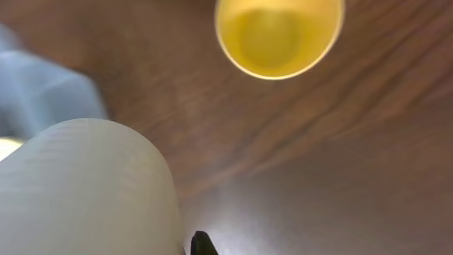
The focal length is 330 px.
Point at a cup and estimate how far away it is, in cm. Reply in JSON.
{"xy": [279, 4], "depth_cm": 26.6}
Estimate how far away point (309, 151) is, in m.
0.284
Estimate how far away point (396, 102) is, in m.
0.265
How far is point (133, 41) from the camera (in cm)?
30.4
